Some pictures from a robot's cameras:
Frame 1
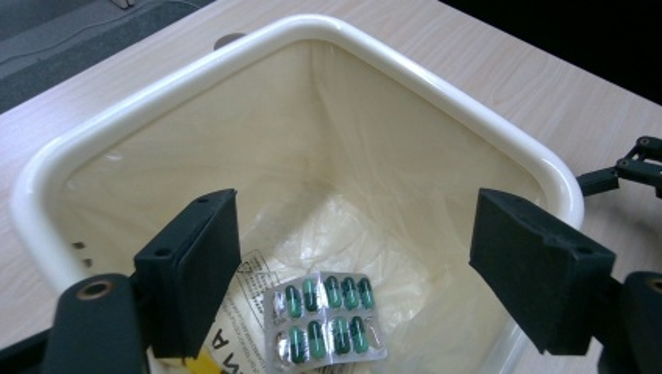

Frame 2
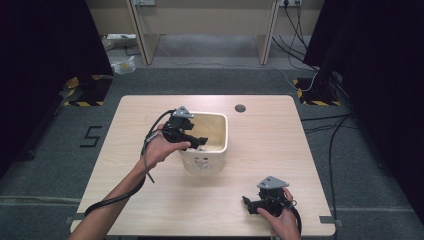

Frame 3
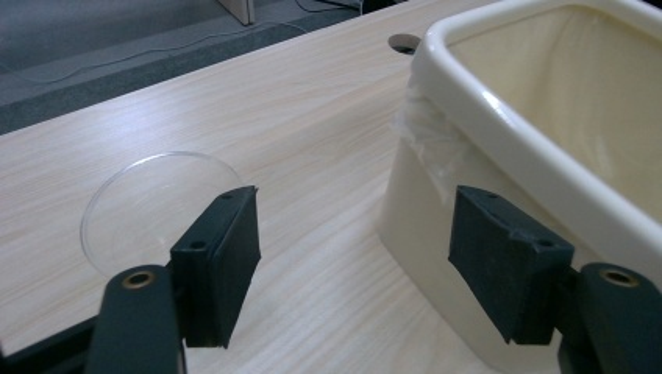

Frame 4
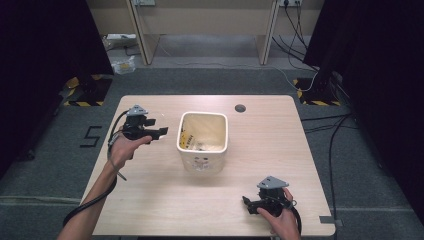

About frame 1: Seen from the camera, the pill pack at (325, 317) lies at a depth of 21 centimeters.
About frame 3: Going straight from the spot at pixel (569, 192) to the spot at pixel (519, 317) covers 6 centimeters.
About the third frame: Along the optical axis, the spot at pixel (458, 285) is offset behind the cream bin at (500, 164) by 7 centimeters.
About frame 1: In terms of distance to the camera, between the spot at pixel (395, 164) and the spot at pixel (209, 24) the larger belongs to the spot at pixel (209, 24).
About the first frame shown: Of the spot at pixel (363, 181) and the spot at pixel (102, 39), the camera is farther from the spot at pixel (102, 39).
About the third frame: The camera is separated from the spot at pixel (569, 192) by 11 centimeters.
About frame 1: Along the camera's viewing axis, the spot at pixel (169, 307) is 7 centimeters out.
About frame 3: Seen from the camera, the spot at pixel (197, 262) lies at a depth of 7 centimeters.
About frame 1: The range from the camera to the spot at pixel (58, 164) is 11 centimeters.
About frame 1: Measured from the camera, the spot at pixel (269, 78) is 18 centimeters away.
